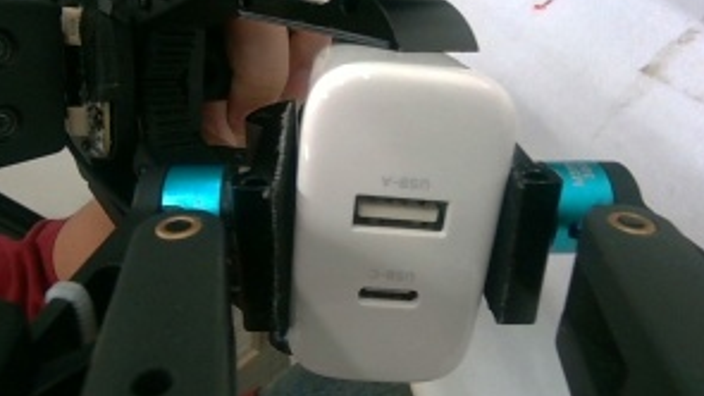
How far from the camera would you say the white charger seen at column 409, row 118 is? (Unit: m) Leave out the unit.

0.079

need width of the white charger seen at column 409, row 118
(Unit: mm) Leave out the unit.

33

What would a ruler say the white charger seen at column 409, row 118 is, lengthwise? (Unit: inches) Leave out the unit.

2.2

